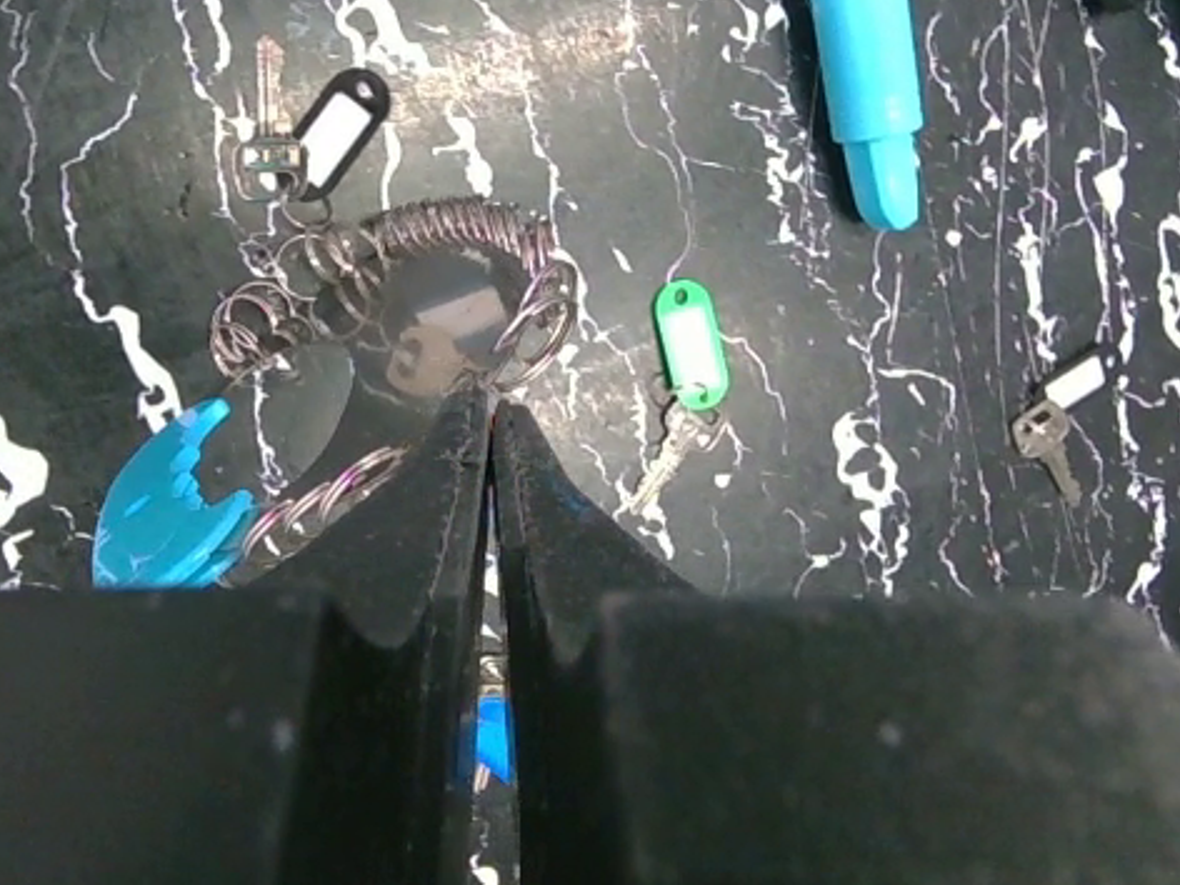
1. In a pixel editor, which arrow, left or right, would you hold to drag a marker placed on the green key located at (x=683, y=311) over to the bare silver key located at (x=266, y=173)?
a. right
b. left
b. left
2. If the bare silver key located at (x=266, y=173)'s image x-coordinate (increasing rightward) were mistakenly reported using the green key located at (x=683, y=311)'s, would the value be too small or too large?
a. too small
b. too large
b. too large
